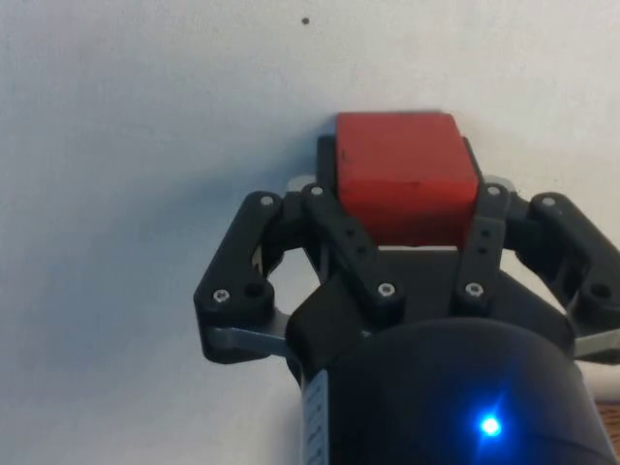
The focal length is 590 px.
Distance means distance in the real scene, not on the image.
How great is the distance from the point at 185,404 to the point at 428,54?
246 mm

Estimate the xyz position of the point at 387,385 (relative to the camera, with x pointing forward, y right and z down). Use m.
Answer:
(0.111, 0.014, 0.027)

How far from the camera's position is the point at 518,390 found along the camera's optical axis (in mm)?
107

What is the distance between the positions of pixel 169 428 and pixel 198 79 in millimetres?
235

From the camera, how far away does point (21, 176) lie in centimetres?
24.9

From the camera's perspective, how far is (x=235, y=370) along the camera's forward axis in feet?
1.125

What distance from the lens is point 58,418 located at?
0.355 metres

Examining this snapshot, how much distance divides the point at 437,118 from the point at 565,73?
57mm

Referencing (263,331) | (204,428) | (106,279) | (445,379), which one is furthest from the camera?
(204,428)

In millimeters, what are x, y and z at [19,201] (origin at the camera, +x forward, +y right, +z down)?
(256, -126, -18)

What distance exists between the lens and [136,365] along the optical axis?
33.1cm

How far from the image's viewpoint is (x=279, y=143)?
0.249 metres

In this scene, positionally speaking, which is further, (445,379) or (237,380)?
(237,380)

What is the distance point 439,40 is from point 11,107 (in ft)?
0.547

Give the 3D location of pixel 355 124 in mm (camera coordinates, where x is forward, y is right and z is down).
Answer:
(238, 17, -48)

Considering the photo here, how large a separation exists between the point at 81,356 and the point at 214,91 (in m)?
0.175

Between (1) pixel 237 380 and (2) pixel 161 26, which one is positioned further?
(1) pixel 237 380

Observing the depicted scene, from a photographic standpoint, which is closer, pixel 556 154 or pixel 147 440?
pixel 556 154

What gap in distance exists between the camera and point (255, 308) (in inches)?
5.80

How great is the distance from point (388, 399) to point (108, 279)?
213 millimetres

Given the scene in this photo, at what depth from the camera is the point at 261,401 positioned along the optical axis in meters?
0.364

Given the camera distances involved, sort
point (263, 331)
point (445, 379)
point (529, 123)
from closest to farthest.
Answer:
point (445, 379) → point (263, 331) → point (529, 123)

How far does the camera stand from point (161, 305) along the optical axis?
303 millimetres
